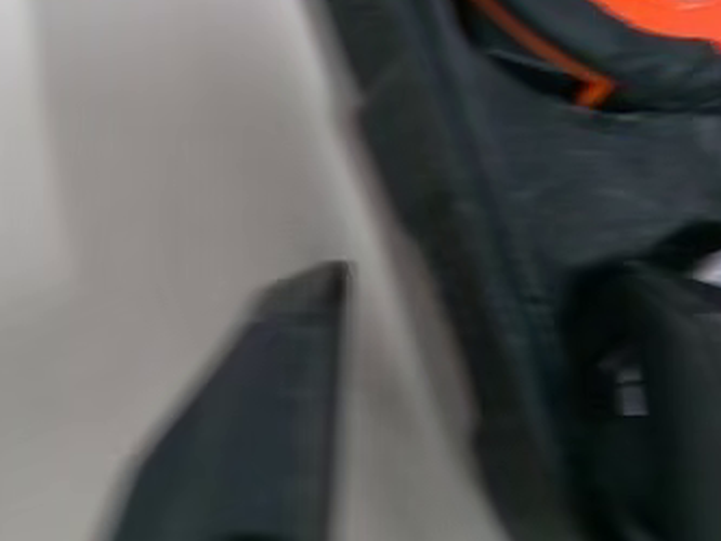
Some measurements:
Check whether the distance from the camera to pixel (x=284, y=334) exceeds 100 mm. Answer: no
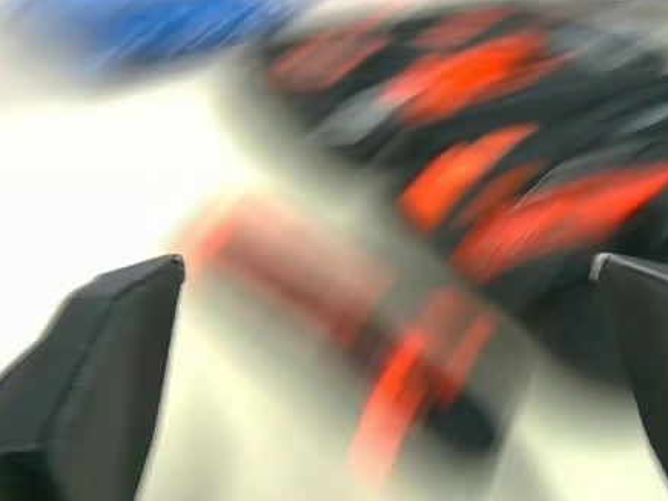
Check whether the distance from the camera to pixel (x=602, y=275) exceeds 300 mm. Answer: no
